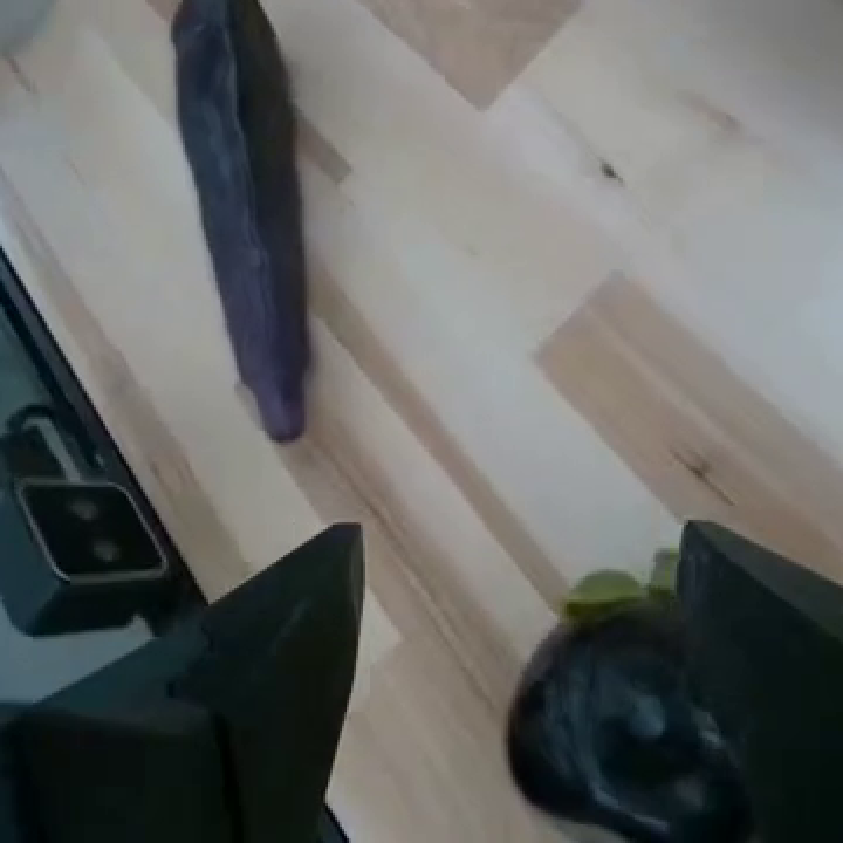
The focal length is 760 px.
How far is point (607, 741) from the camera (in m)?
0.159
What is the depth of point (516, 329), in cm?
23.8
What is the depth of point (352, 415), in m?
0.259
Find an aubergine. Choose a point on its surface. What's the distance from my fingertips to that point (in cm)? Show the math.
Where the fingertips would meet: pixel (530, 552), depth ≈ 10.9 cm
Aubergine: pixel (228, 62), depth ≈ 25.6 cm
Ahead = object depth - fingertip depth = 25.6 - 10.9 = 14.7 cm
Right of the fingertips ≈ -8.8 cm
Down from the fingertips ≈ -14.1 cm
Straight-line distance = √(ahead² + right² + down²) = √(14.7² + (-8.8)² + (-14.1)²) = 22.2 cm
